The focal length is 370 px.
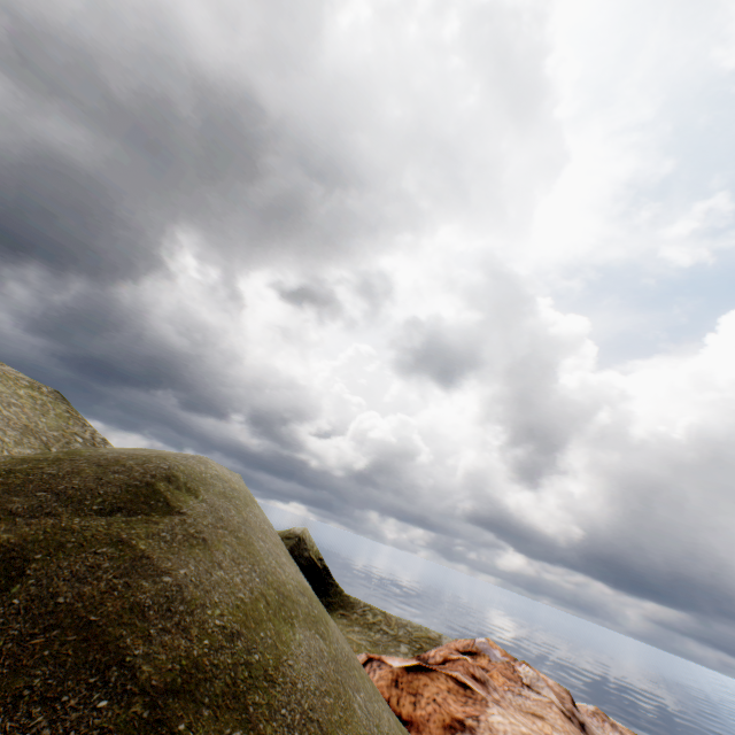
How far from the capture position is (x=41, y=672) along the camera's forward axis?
3957 mm

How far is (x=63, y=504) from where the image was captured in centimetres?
633

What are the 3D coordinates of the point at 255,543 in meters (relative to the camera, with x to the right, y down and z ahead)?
(-2.45, 3.86, 8.05)

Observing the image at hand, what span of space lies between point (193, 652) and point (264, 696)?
3.89ft

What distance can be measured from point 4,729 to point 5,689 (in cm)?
39

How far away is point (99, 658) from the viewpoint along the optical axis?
429cm

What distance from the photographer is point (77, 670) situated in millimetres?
4105

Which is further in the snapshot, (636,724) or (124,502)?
(636,724)

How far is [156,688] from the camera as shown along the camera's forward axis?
14.1ft

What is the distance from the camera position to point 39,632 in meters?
4.32

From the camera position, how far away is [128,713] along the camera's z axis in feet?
13.0

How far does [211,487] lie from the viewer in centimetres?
881

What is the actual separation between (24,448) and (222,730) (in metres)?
31.6

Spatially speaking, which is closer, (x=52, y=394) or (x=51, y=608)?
(x=51, y=608)

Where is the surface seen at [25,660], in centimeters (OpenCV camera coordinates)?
(-373, 321, 402)

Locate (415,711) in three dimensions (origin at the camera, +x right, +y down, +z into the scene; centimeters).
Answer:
(158, 1142, 1220)

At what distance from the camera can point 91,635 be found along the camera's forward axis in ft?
14.6

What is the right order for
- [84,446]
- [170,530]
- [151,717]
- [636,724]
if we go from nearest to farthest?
[151,717], [170,530], [84,446], [636,724]

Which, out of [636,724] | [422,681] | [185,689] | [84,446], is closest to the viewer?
[185,689]

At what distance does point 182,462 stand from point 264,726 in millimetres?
5820

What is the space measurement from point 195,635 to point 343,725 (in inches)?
116

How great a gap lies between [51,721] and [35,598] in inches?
61.4

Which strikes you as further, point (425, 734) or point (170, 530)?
point (425, 734)
